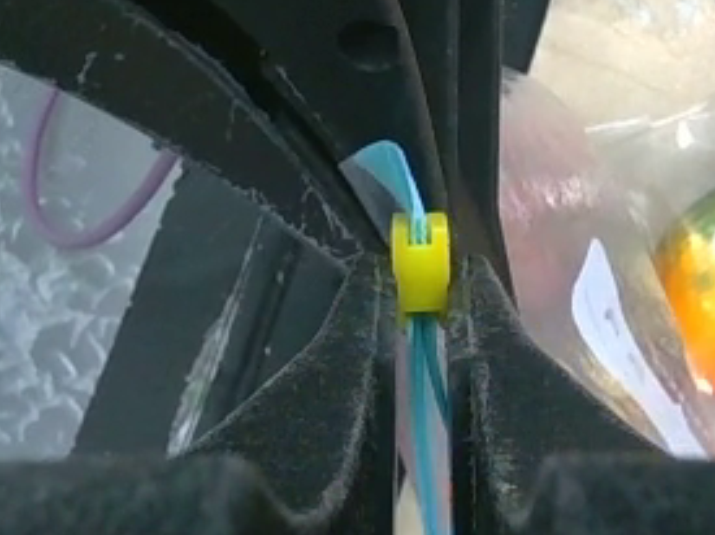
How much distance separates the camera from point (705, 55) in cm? It's roughly 44.9cm from the lens.
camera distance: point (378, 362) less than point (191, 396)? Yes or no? yes
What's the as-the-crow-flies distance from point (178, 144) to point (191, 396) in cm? Somewhere around 33.2cm.
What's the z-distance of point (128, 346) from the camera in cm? 47.4cm or so.
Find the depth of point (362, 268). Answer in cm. 13.6cm.
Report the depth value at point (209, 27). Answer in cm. Roughly 12.8cm.
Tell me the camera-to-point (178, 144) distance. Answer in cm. About 14.1cm from the camera.
